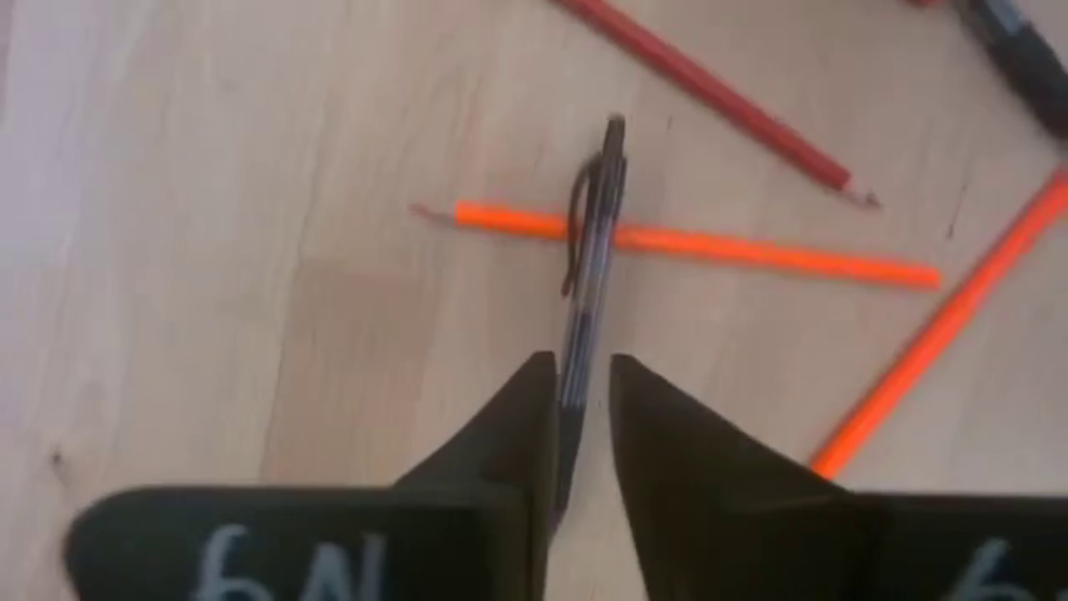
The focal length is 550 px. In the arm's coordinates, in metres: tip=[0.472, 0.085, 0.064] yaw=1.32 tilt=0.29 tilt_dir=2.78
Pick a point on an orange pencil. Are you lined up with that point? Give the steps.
Orange pencil: pixel (861, 431)
Where the gripper would land: (565, 351)
Gap right in the picture: about 0.104 m
Gap up in the picture: about -0.032 m
Picture right, in the arm's axes = (cos(yaw), sin(yaw)) = (cos(1.32), sin(1.32)) = (0.248, 0.969)
Picture up, in the arm's axes = (-sin(yaw), cos(yaw)) = (-0.969, 0.248)
Move = gap right * picture right + gap up * picture up = 0.104 * (0.248, 0.969) + (-0.032) * (-0.969, 0.248) = (0.057, 0.093) m
New position = tip + move = (0.472, 0.085) + (0.057, 0.093) = (0.529, 0.178) m
Distance to move = sqrt(0.057^2 + 0.093^2) = 0.109 m
Lined up (within 0.02 m)? 0.109 >= 0.02, so no
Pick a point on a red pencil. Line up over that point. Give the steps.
Red pencil: pixel (618, 25)
Where the gripper would land: (565, 351)
Gap right in the picture: about 0.016 m
Gap up in the picture: about 0.097 m
Picture right, in the arm's axes = (cos(yaw), sin(yaw)) = (cos(1.32), sin(1.32)) = (0.248, 0.969)
Picture up, in the arm's axes = (-sin(yaw), cos(yaw)) = (-0.969, 0.248)
Move = gap right * picture right + gap up * picture up = 0.016 * (0.248, 0.969) + 0.097 * (-0.969, 0.248) = (-0.090, 0.040) m
New position = tip + move = (0.472, 0.085) + (-0.090, 0.040) = (0.382, 0.125) m
Distance to move = sqrt((-0.090)^2 + 0.040^2) = 0.098 m
Lined up already (within 0.02 m)? 0.098 >= 0.02, so no
